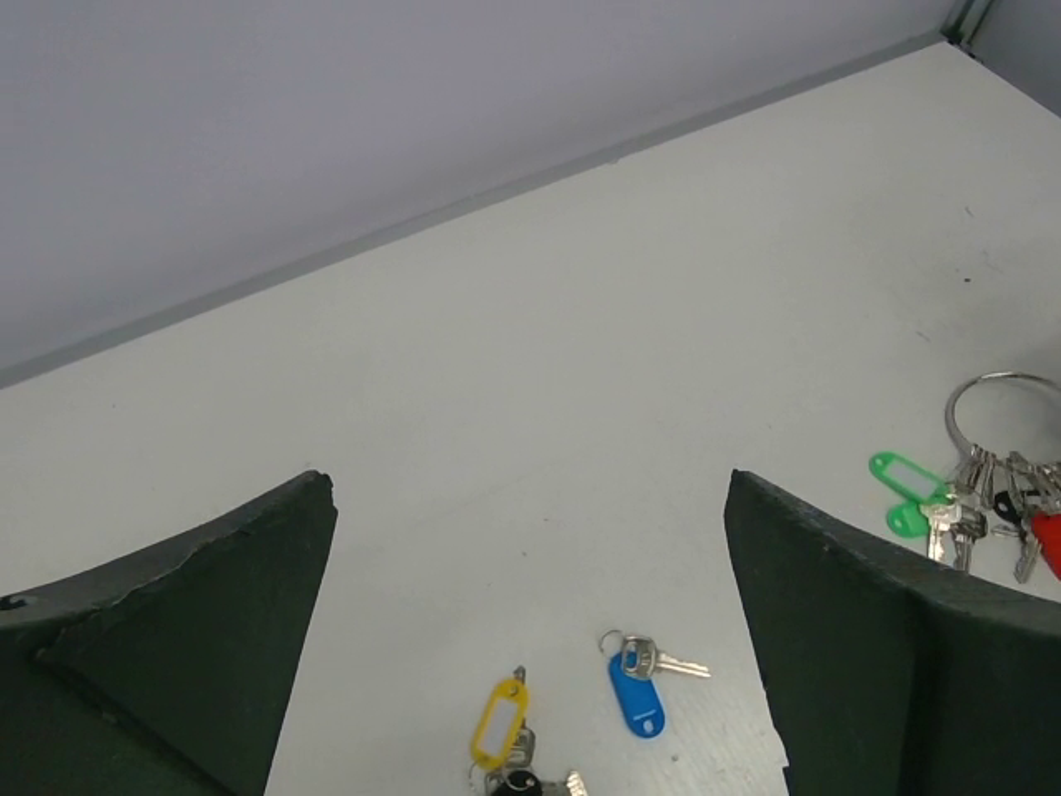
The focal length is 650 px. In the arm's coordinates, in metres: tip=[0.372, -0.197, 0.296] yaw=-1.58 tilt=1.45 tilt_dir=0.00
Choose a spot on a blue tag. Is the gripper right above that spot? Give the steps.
Blue tag: pixel (639, 700)
Going straight down, the gripper lands at: (548, 689)
Error right in the image ≈ 0.051 m
Error up in the image ≈ -0.007 m
Image right, in the arm's axes = (cos(yaw), sin(yaw)) = (cos(-1.58), sin(-1.58)) = (-0.009, -1.000)
Image up, in the arm's axes = (-sin(yaw), cos(yaw)) = (1.000, -0.009)
Move = error right × image right + error up × image up = 0.051 × (-0.009, -1.000) + (-0.007) × (1.000, -0.009) = (-0.007, -0.051) m
New position = tip + move = (0.372, -0.197) + (-0.007, -0.051) = (0.365, -0.248) m
Distance to move = √((-0.007)² + (-0.051)²) = 0.051 m
Lined up (within 0.02 m)? 0.051 ≥ 0.02, so no
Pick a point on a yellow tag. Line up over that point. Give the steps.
Yellow tag: pixel (506, 708)
Going straight down, the gripper lands at: (548, 689)
Error right in the image ≈ -0.025 m
Error up in the image ≈ -0.011 m
Image right, in the arm's axes = (cos(yaw), sin(yaw)) = (cos(-1.58), sin(-1.58)) = (-0.009, -1.000)
Image up, in the arm's axes = (-sin(yaw), cos(yaw)) = (1.000, -0.009)
Move = error right × image right + error up × image up = -0.025 × (-0.009, -1.000) + (-0.011) × (1.000, -0.009) = (-0.011, 0.025) m
New position = tip + move = (0.372, -0.197) + (-0.011, 0.025) = (0.361, -0.172) m
Distance to move = √((-0.011)² + 0.025²) = 0.027 m
Lined up already (within 0.02 m)? 0.027 ≥ 0.02, so no
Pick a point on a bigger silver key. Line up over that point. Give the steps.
Bigger silver key: pixel (642, 659)
Going straight down, the gripper lands at: (548, 689)
Error right in the image ≈ 0.055 m
Error up in the image ≈ 0.017 m
Image right, in the arm's axes = (cos(yaw), sin(yaw)) = (cos(-1.58), sin(-1.58)) = (-0.009, -1.000)
Image up, in the arm's axes = (-sin(yaw), cos(yaw)) = (1.000, -0.009)
Move = error right × image right + error up × image up = 0.055 × (-0.009, -1.000) + 0.017 × (1.000, -0.009) = (0.017, -0.055) m
New position = tip + move = (0.372, -0.197) + (0.017, -0.055) = (0.389, -0.252) m
Distance to move = √(0.017² + (-0.055)²) = 0.058 m
Lined up already (within 0.02 m)? 0.058 ≥ 0.02, so no
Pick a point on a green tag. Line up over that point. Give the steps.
Green tag: pixel (907, 480)
Going straight down, the gripper lands at: (548, 689)
Error right in the image ≈ 0.241 m
Error up in the image ≈ 0.130 m
Image right, in the arm's axes = (cos(yaw), sin(yaw)) = (cos(-1.58), sin(-1.58)) = (-0.009, -1.000)
Image up, in the arm's axes = (-sin(yaw), cos(yaw)) = (1.000, -0.009)
Move = error right × image right + error up × image up = 0.241 × (-0.009, -1.000) + 0.130 × (1.000, -0.009) = (0.128, -0.242) m
New position = tip + move = (0.372, -0.197) + (0.128, -0.242) = (0.500, -0.439) m
Distance to move = √(0.128² + (-0.242)²) = 0.274 m
Lined up already (within 0.02 m)? 0.274 ≥ 0.02, so no
